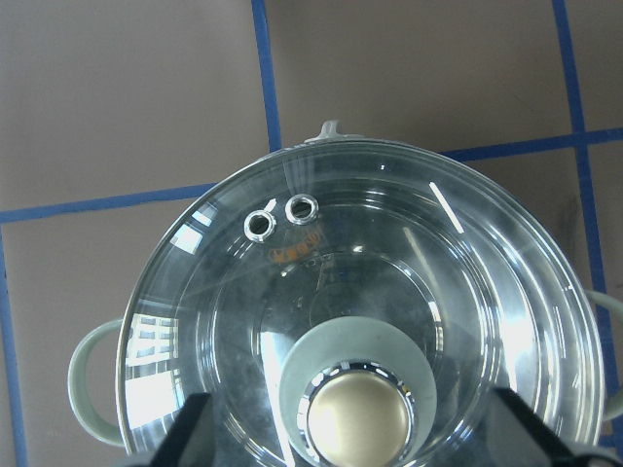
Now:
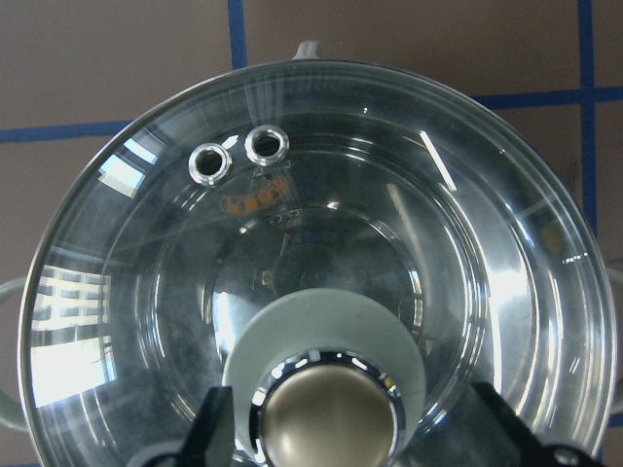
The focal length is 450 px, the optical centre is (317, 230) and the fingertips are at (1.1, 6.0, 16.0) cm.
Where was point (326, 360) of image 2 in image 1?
[354, 369]
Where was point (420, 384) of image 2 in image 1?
[431, 391]
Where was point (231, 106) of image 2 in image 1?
[273, 179]
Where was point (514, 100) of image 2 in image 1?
[514, 148]
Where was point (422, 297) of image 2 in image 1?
[442, 324]
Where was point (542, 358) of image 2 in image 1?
[544, 367]
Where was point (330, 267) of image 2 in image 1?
[358, 300]
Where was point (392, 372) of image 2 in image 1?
[408, 380]
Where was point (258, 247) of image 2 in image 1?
[298, 287]
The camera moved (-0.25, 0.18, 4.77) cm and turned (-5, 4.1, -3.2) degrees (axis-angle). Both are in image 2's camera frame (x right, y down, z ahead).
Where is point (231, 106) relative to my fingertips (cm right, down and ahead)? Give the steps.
In image 1: (273, 179)
Lens distortion: small
Corrected for the turn = (273, 179) rotated by (5, -4.1, 3.2) degrees = (243, 135)
Parallax in y = 135 - 106 = 29 px
Pixels from centre = 135 - 230 = -95 px
Depth = (focal length × move down - pixels from centre × move ahead) / parallax = (450 × 0.18 - (-95) × 4.77) / 29 = (81 - (-453.15)) / 29 = 534.15 / 29 = 18.4 cm
Right of the camera = (x - centre x) × depth / focal length = (231 - 317) × 18.4 / 450 = -3.5 cm
Down from the camera = (y - centre y) × depth / focal length = (106 - 230) × 18.4 / 450 = -5.1 cm
Offset = (right, down, depth) - fingertips = (-3.5, -5.1, 18.4) - (1.1, 6.0, 16.0) = (-4.6, -11.1, 2.4) cm
Between the fingers? no
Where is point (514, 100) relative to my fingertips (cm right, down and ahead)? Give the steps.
In image 1: (514, 148)
Lens distortion: small
Corrected for the turn = (514, 148) rotated by (5, -4.1, 3.2) degrees = (485, 120)
Parallax in x = 485 - 514 = -29 px
Pixels from centre = 485 - 317 = 168 px
Depth = (focal length × move right - pixels from centre × move ahead) / parallax = (450 × (-0.25) - 168 × 4.77) / (-29) = (-112.5 - 801.36) / (-29) = -913.86 / (-29) = 31.5 cm
Right of the camera = (x - centre x) × depth / focal length = (514 - 317) × 31.5 / 450 = 13.8 cm
Down from the camera = (y - centre y) × depth / focal length = (100 - 230) × 31.5 / 450 = -9.1 cm
Offset = (right, down, depth) - fingertips = (13.8, -9.1, 31.5) - (1.1, 6.0, 16.0) = (12.7, -15.1, 15.5) cm
Between the fingers? no
